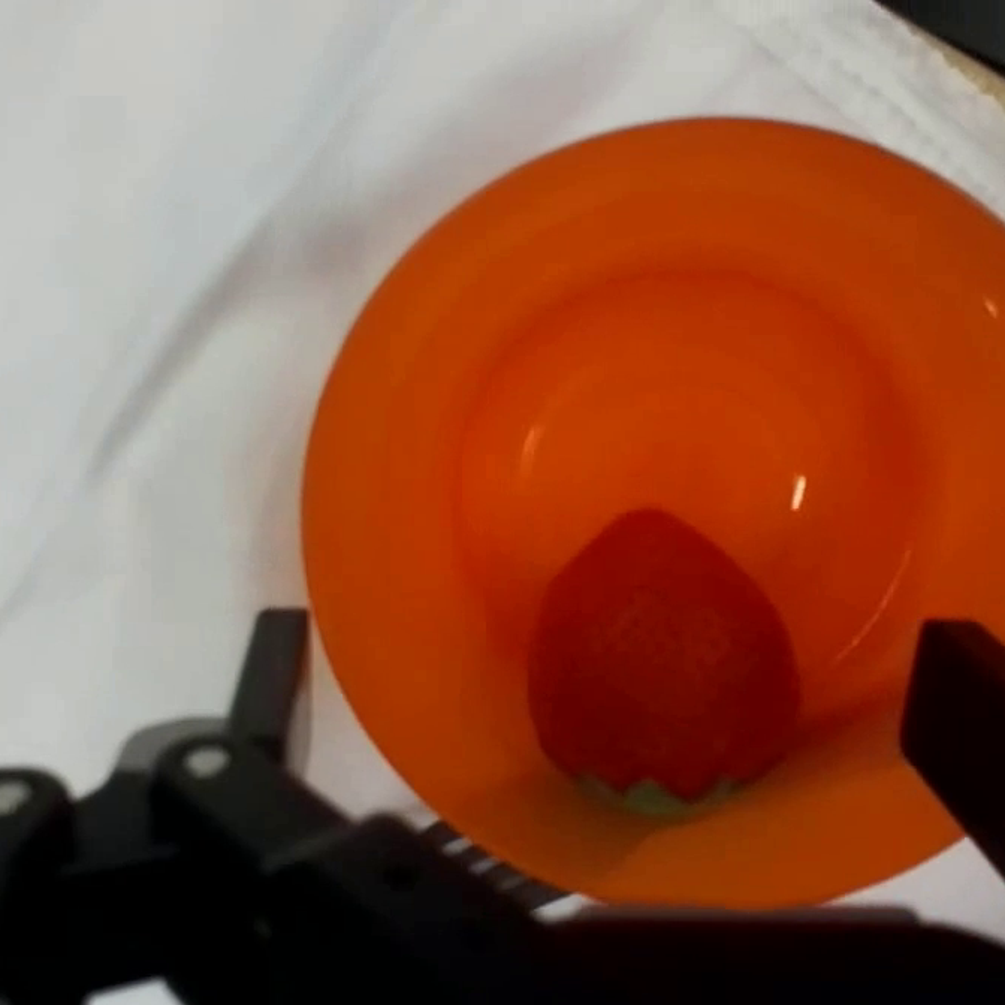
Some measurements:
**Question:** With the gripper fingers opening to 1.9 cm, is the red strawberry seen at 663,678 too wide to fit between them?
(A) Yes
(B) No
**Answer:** A

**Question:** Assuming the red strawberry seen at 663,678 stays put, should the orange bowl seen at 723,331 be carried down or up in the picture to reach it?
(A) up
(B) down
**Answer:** B

